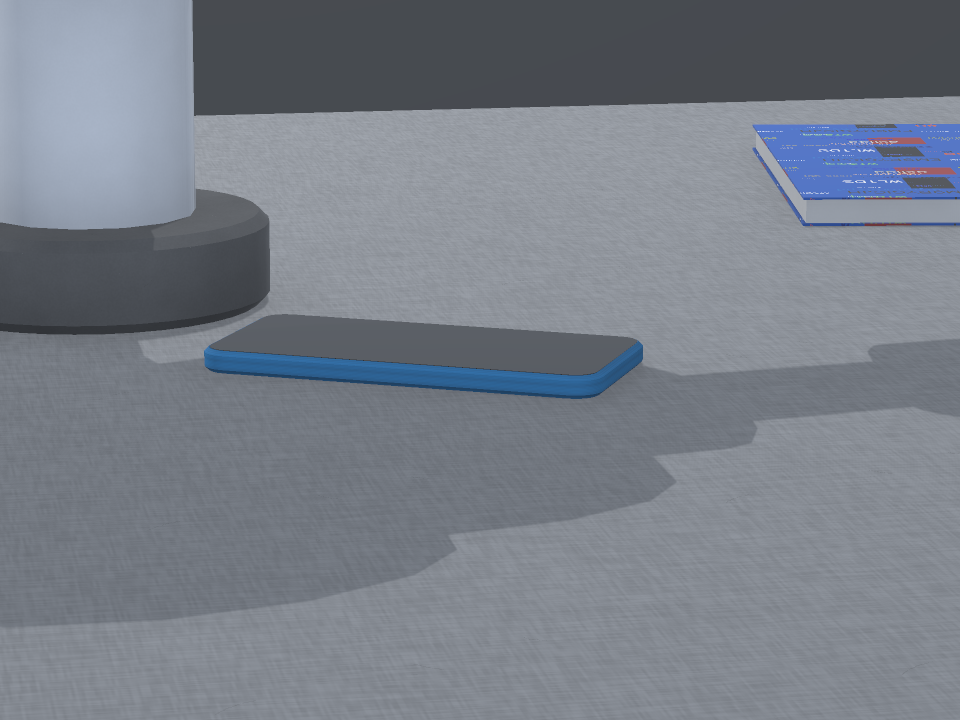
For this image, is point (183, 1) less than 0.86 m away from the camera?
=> no
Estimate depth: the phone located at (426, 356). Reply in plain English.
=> About 1.19 m.
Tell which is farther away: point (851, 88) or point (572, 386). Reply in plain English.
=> Point (851, 88) is farther.
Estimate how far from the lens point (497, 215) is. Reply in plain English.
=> Close to 1.51 m.
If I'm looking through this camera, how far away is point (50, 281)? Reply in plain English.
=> Roughly 1.26 m from the viewpoint.
